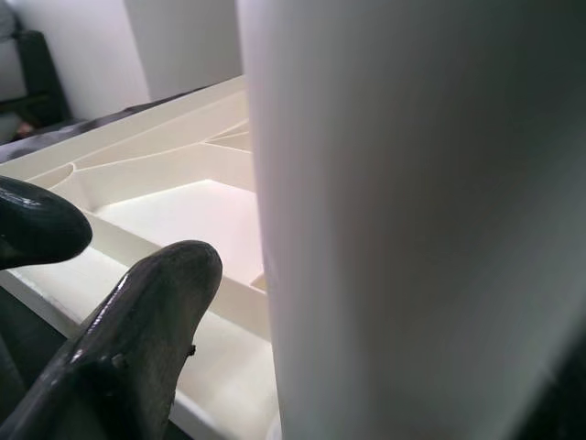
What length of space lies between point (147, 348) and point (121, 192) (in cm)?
20.6

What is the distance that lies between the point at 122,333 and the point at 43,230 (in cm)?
6.1

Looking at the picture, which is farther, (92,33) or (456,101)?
(92,33)

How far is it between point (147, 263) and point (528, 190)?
3.08 inches

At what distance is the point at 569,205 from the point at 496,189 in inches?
0.59

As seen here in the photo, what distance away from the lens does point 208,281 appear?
8.8cm

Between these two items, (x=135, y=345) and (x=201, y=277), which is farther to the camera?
(x=201, y=277)

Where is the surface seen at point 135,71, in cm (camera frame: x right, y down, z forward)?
(-36.4, -33.0, 84.4)

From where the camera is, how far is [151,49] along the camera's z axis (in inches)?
33.52

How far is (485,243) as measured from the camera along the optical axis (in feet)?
0.251

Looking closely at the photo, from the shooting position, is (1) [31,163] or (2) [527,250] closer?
(2) [527,250]

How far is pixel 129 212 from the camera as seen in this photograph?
231 mm

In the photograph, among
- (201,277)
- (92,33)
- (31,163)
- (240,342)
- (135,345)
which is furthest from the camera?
(92,33)

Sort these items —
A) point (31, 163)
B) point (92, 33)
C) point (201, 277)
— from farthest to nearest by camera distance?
1. point (92, 33)
2. point (31, 163)
3. point (201, 277)

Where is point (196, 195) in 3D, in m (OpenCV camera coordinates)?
(-0.065, -0.013, 0.245)

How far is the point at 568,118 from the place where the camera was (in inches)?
2.78

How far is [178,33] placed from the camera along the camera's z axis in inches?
34.29

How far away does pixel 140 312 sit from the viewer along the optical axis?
0.063 m

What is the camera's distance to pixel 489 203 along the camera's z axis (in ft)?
0.248

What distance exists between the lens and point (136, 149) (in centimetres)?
28.4

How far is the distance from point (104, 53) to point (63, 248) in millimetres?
928

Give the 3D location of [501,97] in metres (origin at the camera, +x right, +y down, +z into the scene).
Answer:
(0.040, -0.023, 0.071)

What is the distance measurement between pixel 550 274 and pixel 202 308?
0.076m
